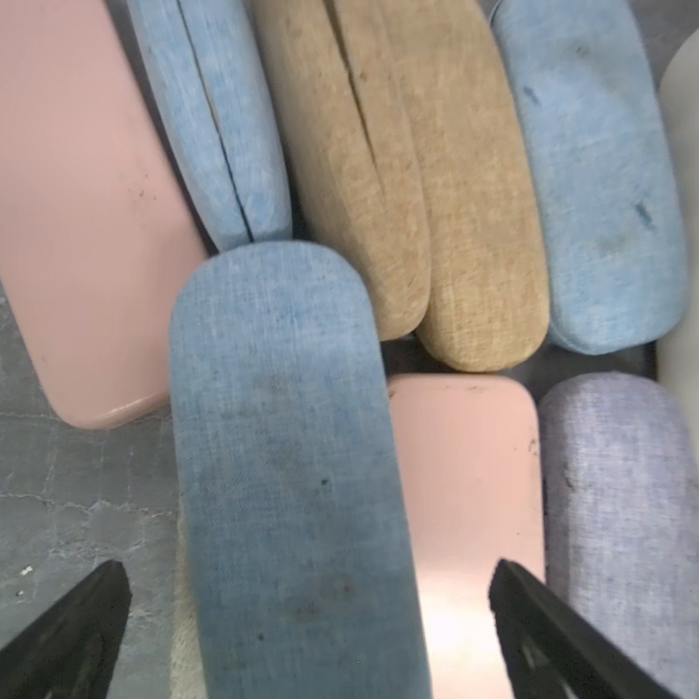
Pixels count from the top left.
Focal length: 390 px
Q: If you want to line up with the pink case at x=84, y=216, is it a left or a right move?
A. left
B. right
A: A.
Q: How far is the pink case at x=84, y=216 displaced vertically from the end effector's aim, in the end effector frame?
A. down by 2.6 in
B. up by 2.6 in
A: B.
Q: From the fingertips, how far forward (along the gripper axis) is the pink case at x=84, y=216?
A. 3.2 in
B. 1.6 in
A: A.
